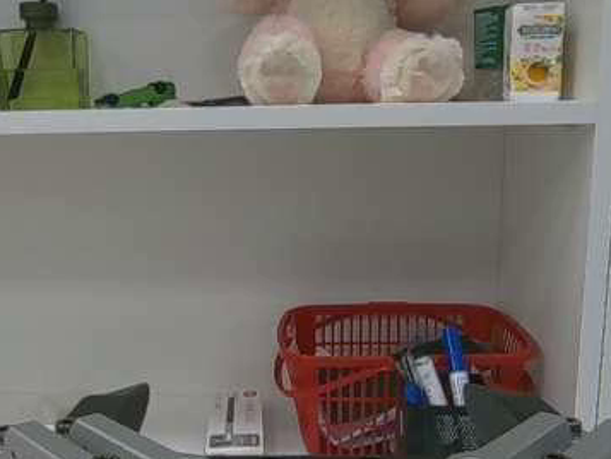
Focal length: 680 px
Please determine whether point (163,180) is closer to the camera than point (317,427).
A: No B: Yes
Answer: A
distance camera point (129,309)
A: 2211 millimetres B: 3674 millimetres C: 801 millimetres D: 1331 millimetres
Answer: C
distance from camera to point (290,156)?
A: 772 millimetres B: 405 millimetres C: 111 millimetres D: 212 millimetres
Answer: A
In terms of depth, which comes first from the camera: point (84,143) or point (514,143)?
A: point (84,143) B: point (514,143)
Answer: A
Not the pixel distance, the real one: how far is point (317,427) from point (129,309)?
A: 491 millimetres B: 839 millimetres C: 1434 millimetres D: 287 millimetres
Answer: D
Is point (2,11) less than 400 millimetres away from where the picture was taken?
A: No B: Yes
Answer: A
